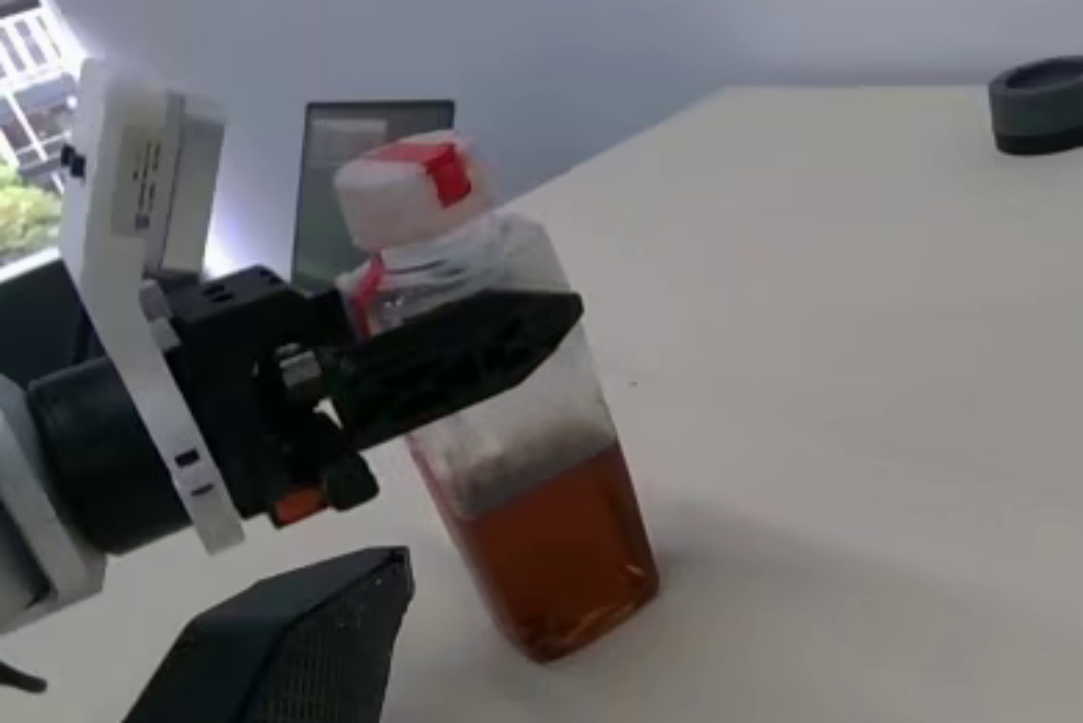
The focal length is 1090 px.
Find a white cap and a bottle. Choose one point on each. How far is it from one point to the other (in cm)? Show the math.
White cap: pixel (408, 189), depth ≈ 26.9 cm
Bottle: pixel (524, 472), depth ≈ 31.6 cm
Offset in the image plane ≈ 7.3 cm
Depth offset = 31.6 − 26.9 = 4.7 cm
Total distance = √(offset in the image plane² + depth offset²) = √(7.3² + 4.7²) = 8.7 cm
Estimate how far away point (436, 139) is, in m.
0.29
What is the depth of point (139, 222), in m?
0.24
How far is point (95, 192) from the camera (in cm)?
23.3
